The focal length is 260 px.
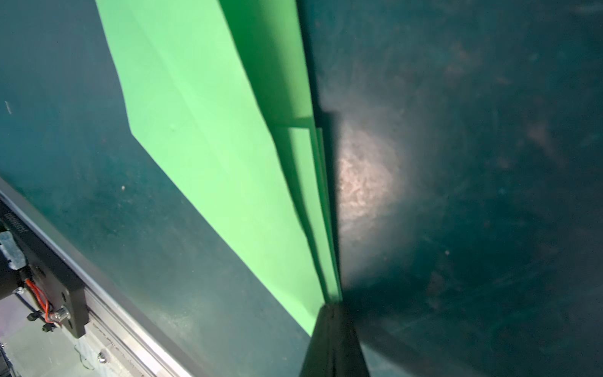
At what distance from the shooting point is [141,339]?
8.24 inches

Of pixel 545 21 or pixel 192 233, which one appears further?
pixel 192 233

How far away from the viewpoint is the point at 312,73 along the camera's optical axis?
7.3cm

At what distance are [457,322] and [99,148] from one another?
184 millimetres

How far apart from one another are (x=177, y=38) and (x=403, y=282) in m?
0.108

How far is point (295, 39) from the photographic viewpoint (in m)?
0.070

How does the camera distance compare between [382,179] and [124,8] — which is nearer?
[382,179]

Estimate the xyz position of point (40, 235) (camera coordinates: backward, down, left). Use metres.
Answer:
(-0.256, 0.038, 0.230)

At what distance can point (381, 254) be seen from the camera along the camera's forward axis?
0.081 meters

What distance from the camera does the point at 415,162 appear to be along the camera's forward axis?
0.217ft

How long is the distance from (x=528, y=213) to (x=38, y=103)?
25.0cm

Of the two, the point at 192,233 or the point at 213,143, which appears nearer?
the point at 213,143

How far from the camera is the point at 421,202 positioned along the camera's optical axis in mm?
69

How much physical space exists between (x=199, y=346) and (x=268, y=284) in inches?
3.42

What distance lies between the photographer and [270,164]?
88 millimetres

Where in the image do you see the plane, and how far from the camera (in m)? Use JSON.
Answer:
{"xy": [205, 119], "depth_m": 0.098}

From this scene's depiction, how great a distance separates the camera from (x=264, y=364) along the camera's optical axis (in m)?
0.136

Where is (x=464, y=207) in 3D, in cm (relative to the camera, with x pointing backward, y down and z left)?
(-6.3, 0.5, -4.3)
